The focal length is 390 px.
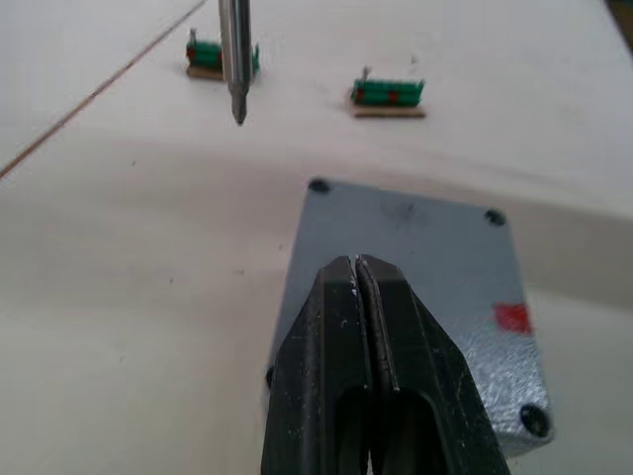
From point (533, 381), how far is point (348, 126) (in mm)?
189

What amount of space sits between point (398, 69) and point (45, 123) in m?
0.243

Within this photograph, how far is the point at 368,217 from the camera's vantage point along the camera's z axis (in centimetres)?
13.2

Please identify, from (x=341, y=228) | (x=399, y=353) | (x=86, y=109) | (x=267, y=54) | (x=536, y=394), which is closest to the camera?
(x=399, y=353)

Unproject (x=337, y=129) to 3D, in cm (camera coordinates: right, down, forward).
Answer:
(1.3, -6.9, 24.9)

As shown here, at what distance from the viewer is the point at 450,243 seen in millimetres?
128

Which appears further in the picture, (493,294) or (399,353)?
(493,294)

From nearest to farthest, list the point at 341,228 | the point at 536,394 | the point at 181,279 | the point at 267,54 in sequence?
the point at 536,394
the point at 341,228
the point at 181,279
the point at 267,54

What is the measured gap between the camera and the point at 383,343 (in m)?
0.063

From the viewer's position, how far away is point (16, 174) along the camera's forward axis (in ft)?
0.649

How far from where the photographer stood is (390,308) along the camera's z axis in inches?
2.71

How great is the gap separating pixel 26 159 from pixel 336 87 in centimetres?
19.5

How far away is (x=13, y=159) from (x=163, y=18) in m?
0.179

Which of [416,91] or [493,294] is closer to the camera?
[493,294]

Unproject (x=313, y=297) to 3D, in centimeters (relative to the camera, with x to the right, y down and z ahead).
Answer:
(-0.1, 1.2, 7.6)

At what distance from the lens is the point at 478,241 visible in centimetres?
12.9

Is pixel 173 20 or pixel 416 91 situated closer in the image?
pixel 416 91

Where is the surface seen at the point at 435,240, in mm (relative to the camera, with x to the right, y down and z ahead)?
(39, 1, 128)

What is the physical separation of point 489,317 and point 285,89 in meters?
0.213

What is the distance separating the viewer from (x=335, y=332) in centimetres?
6.5

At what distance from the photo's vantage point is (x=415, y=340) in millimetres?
64

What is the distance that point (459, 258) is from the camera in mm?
124

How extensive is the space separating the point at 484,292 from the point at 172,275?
0.126 metres
